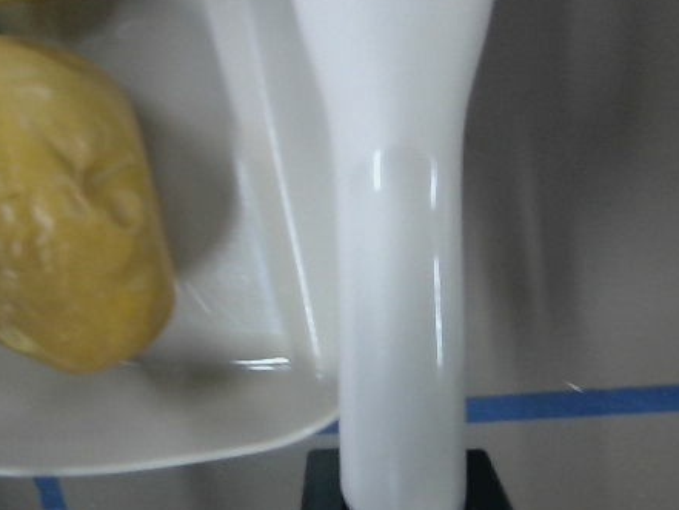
What's the distance from my viewpoint to the point at 650,304? Roughly is fine. -> 0.21 m
Does the gap between the lens and the point at 613,218 exceed 0.4 m? True or false? -> false
what depth is the point at 639,187 at
Roughly is fine. -> 0.20 m
I want to know how far the point at 68,204 is from the camera. Roughly is fine. -> 0.17 m
Along the viewing direction, how far away is the point at 579,446? Roughly is fine. -> 0.24 m
